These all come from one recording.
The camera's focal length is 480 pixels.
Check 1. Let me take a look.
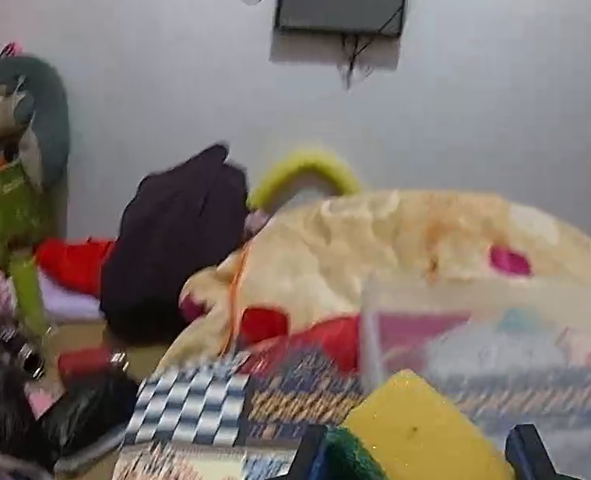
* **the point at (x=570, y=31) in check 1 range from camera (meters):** 1.39
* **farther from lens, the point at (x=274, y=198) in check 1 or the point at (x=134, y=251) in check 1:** point at (x=274, y=198) in check 1
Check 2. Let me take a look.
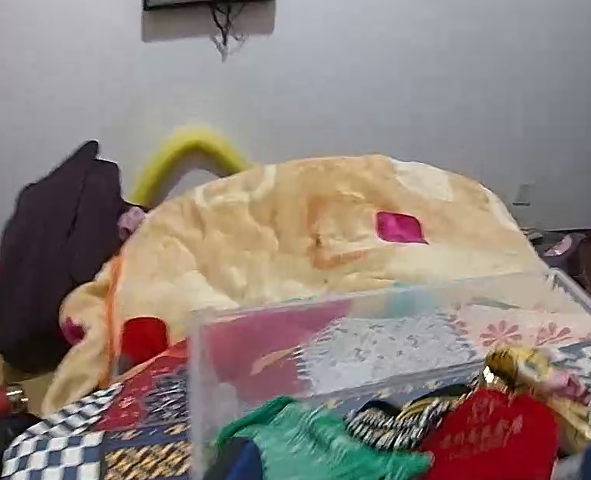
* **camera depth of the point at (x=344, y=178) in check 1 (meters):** 1.62
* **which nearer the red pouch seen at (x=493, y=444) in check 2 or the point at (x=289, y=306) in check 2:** red pouch seen at (x=493, y=444) in check 2
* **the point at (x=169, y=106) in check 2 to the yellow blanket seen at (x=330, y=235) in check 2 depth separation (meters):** 0.71
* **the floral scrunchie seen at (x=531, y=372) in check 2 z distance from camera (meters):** 0.20
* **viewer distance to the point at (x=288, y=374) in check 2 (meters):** 0.31
